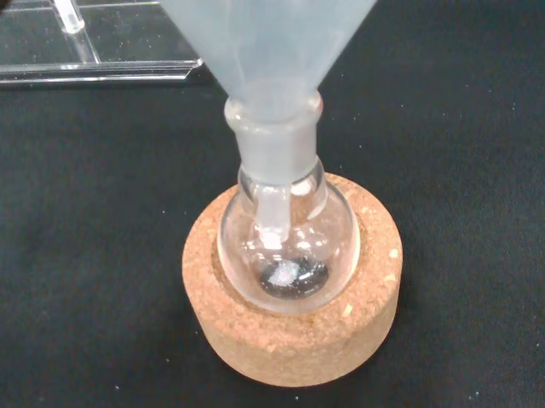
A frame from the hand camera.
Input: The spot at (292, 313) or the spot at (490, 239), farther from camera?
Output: spot at (490, 239)
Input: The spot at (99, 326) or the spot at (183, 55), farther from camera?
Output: spot at (183, 55)
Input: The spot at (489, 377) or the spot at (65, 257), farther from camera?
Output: spot at (65, 257)
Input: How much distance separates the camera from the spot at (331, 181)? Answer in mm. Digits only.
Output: 191
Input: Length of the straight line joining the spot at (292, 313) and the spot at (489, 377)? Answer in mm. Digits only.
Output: 73
